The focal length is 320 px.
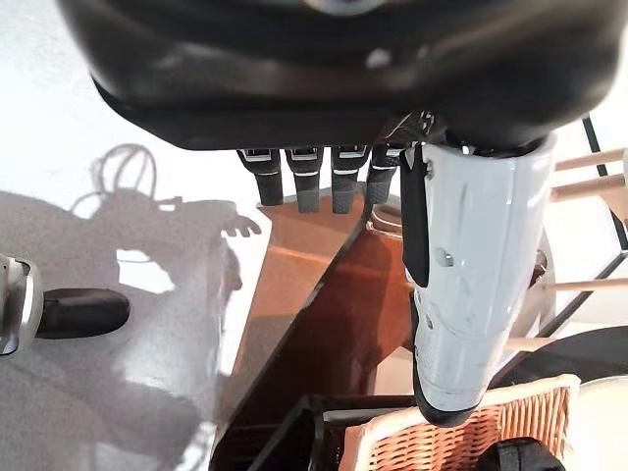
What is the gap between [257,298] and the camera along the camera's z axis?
0.480 metres

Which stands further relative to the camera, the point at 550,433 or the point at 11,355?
the point at 11,355

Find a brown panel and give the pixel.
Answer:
(324,314)

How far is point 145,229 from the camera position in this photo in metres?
0.424

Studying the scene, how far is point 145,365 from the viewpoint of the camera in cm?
41.1

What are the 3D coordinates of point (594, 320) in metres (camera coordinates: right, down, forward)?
(0.797, 0.262, 0.928)

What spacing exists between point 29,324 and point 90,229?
13.3 centimetres

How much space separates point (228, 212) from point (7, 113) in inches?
10.79

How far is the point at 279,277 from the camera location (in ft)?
1.629

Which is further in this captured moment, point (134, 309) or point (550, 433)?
point (134, 309)

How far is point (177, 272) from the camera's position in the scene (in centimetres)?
43.6

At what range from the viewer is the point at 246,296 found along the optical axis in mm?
473

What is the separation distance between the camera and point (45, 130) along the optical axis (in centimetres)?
38.4

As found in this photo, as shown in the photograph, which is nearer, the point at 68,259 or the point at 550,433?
the point at 550,433

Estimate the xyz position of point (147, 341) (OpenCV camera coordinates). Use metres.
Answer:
(-0.228, 0.144, 0.414)

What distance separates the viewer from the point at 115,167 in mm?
414

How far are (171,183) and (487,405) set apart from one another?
438 mm

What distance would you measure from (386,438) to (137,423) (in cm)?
36.7
